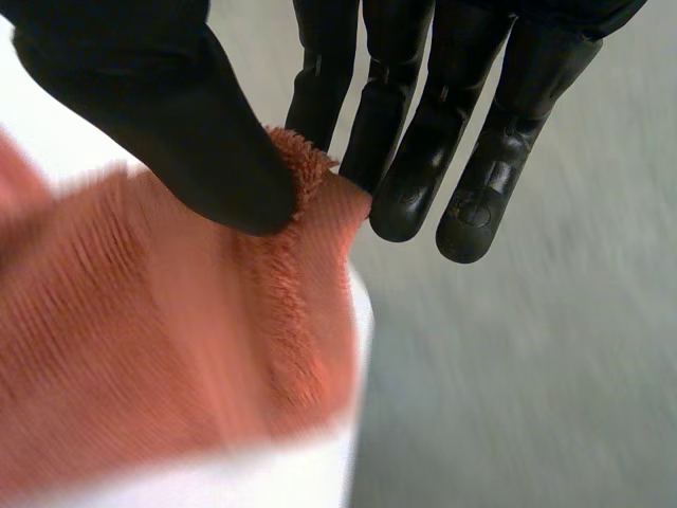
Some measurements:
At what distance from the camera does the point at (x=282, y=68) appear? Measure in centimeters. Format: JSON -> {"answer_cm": 52.4}
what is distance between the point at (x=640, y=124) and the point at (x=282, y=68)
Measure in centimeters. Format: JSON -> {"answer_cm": 42.9}
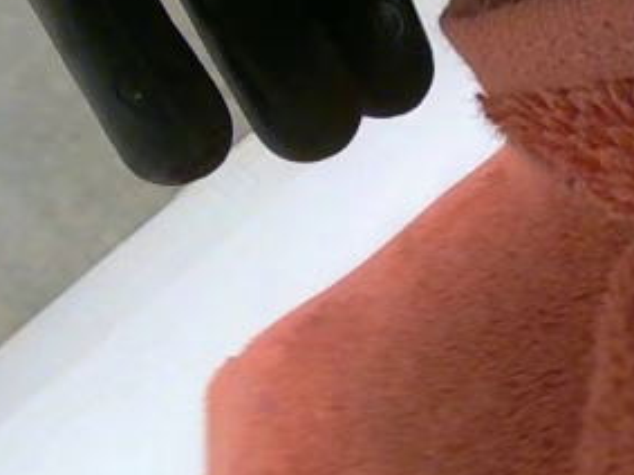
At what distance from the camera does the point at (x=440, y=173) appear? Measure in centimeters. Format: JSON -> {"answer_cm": 28.0}
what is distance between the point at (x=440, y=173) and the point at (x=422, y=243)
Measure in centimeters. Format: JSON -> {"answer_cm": 4.7}
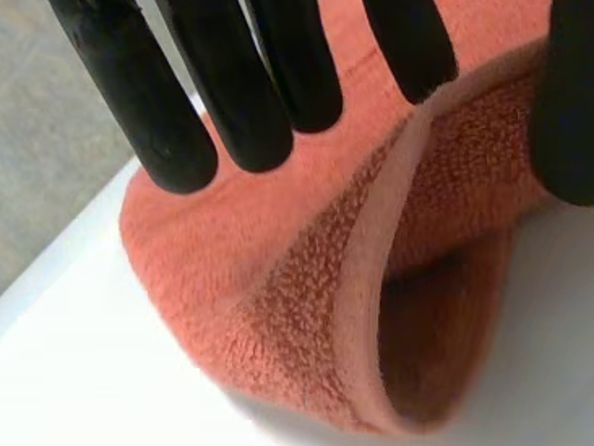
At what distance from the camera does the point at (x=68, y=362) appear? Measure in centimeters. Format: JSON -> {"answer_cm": 31.8}
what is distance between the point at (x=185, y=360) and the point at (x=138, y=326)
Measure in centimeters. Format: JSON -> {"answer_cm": 6.3}
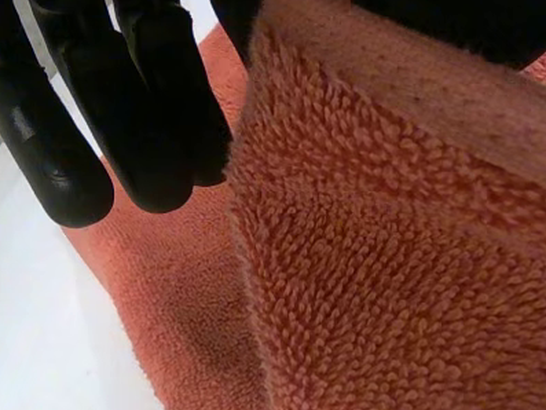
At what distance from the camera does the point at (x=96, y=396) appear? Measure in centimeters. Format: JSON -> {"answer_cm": 21.4}
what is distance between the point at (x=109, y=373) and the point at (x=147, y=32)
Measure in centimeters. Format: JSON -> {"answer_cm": 14.5}
